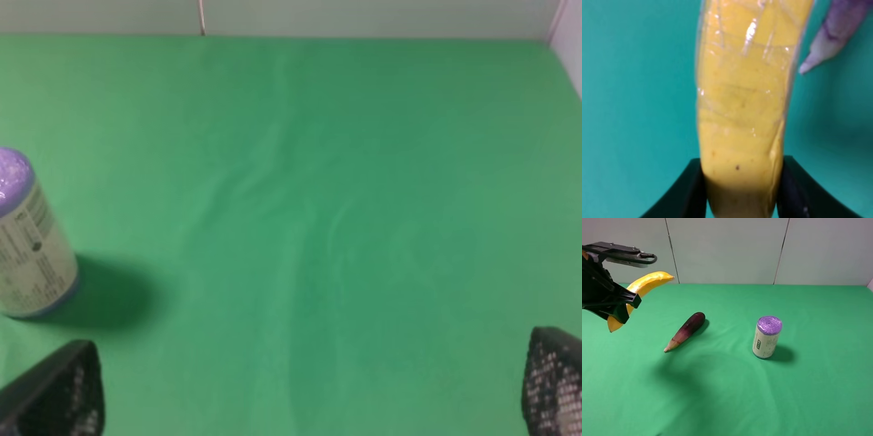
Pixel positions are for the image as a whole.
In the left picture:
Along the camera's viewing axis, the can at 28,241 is 34.5 cm out.
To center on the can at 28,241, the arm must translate left.
